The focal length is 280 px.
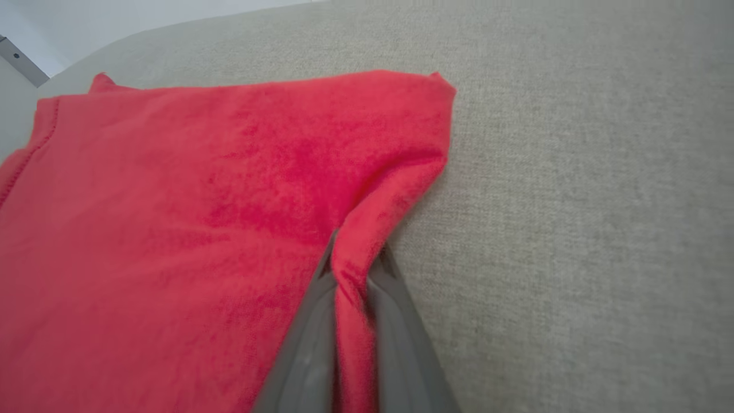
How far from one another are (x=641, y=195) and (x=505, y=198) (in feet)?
0.143

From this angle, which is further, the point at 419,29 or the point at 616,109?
the point at 419,29

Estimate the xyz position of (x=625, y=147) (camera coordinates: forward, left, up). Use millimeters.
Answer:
(103, -97, 30)

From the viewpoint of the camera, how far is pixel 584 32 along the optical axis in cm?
14.9

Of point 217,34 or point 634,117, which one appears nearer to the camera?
point 634,117

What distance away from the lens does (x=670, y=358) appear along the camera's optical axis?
0.226ft

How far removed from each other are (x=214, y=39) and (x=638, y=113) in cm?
31.2

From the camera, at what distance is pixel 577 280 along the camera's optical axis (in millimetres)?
83

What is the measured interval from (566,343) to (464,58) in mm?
148

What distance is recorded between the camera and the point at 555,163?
0.344 feet

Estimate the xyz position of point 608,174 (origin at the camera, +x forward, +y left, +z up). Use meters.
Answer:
(0.098, -0.085, 0.019)

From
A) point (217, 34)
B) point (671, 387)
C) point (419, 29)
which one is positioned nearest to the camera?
point (671, 387)

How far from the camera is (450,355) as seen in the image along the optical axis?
8.1 cm

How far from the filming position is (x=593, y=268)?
0.084 metres

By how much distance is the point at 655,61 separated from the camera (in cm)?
12.5

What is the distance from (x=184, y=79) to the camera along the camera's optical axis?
0.213 m

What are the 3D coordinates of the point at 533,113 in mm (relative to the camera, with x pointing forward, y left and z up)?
(121, -71, 49)

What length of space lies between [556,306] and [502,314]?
1.5cm

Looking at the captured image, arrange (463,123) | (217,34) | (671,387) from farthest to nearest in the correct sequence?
(217,34) > (463,123) > (671,387)

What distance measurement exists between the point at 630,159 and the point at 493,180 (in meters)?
0.049

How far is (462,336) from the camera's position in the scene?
83 mm

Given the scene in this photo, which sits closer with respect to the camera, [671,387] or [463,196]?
[671,387]
